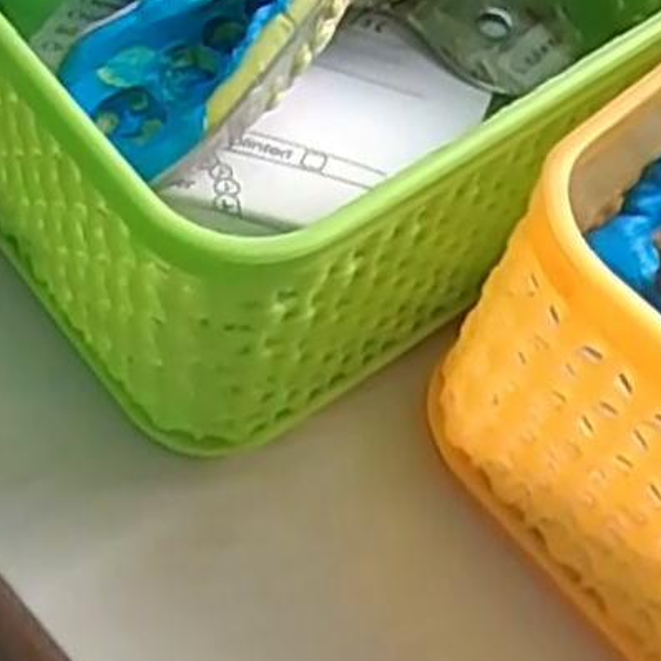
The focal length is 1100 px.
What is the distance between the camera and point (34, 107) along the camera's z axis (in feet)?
0.425

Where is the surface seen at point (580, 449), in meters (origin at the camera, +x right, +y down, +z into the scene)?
(0.031, 0.015, 0.149)

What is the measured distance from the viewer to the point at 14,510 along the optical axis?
0.168 metres

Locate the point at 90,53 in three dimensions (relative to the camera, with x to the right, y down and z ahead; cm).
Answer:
(-3.6, -4.2, 16.0)

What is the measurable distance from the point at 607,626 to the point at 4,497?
0.089 meters

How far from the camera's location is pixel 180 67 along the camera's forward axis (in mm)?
171

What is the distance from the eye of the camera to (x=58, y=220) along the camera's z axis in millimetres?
151

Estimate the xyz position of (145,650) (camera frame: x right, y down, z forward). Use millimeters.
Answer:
(-27, 46, 163)

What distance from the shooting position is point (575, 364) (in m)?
0.140

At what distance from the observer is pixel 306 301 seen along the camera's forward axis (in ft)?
0.449

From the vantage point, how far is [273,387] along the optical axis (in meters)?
0.158

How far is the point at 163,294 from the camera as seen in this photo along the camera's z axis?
13.3cm

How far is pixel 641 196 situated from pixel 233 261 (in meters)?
0.081

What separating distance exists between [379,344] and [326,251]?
0.174 ft

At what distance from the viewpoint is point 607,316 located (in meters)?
0.127

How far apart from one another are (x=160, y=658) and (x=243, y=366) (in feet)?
0.154
